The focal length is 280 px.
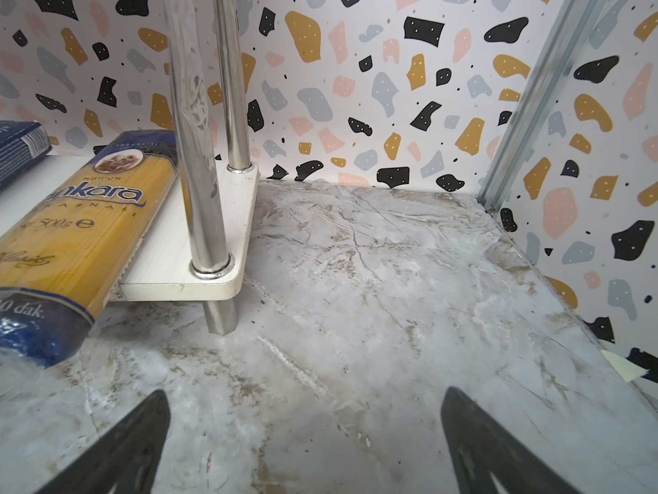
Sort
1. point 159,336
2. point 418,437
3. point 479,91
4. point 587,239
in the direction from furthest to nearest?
point 479,91 → point 587,239 → point 159,336 → point 418,437

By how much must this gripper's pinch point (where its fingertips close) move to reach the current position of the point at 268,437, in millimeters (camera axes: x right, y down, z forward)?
(-31, 63, 80)

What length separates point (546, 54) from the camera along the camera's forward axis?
1.296 feet

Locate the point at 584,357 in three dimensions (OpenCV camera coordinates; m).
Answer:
(0.215, 0.088, 0.255)

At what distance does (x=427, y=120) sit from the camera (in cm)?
44.8

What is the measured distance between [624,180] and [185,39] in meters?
0.431

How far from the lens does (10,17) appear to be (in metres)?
0.345

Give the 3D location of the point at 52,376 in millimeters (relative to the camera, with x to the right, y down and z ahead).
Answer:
(-199, 87, 182)

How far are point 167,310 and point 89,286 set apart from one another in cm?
9.7

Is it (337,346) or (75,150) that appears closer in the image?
(337,346)

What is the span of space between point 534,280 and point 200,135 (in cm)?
35.9

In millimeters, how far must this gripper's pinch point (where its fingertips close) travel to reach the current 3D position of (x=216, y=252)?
117

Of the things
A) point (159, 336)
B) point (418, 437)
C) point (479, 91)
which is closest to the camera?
point (418, 437)

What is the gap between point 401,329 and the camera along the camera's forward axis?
25.2 cm

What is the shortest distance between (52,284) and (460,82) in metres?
0.503

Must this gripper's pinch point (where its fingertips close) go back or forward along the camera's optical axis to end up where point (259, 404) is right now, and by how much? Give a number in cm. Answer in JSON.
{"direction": "forward", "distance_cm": 9.3}

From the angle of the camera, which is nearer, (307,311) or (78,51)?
(307,311)

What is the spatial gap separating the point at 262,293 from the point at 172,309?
0.081 metres

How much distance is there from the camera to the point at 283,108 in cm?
43.0

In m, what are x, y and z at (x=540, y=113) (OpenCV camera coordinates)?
(0.300, -0.177, 0.422)

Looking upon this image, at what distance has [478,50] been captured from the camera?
0.400m

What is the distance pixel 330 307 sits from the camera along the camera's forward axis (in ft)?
0.858

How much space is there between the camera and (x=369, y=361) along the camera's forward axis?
22.5cm

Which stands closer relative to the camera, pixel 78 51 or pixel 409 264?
pixel 409 264

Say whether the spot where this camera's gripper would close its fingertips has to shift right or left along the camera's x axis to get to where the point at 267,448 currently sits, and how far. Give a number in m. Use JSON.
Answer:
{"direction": "left", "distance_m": 0.031}

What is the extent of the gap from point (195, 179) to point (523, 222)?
485 millimetres

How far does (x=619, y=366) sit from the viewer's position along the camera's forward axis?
26.3cm
